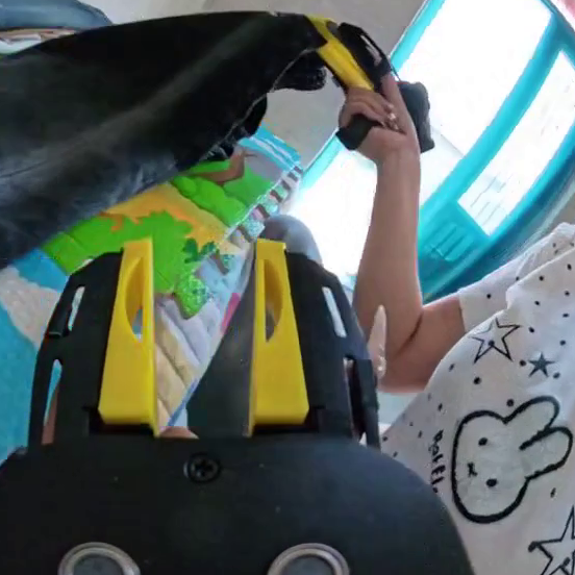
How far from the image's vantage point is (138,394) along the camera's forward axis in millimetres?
63

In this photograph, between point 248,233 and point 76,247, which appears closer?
point 76,247

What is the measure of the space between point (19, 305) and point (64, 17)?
778 mm

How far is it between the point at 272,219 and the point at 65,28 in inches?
27.22

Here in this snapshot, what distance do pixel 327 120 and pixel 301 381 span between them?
1.695 metres

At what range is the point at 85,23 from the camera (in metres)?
0.411

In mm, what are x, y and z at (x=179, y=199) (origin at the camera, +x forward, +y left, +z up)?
(313, 123, 101)

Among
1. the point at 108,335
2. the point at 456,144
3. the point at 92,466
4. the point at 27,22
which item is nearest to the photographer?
the point at 92,466

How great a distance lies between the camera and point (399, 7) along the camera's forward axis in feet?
3.556

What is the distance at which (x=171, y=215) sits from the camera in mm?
289

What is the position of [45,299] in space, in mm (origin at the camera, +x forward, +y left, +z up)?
(153, 160, -15)

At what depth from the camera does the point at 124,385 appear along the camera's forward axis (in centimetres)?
6.4

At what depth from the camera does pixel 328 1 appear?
3.584 feet

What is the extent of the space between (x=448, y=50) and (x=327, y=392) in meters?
2.203

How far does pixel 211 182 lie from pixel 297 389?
0.365 meters

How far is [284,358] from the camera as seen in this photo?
79 mm

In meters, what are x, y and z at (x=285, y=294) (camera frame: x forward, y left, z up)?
(0.095, 0.000, -0.002)

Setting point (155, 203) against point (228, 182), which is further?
point (228, 182)

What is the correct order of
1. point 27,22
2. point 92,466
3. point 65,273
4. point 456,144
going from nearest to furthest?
1. point 92,466
2. point 65,273
3. point 27,22
4. point 456,144

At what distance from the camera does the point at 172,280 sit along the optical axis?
0.246 metres

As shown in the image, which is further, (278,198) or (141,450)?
(278,198)

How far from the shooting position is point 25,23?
27.8 centimetres

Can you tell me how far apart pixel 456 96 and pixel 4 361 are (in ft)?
7.525
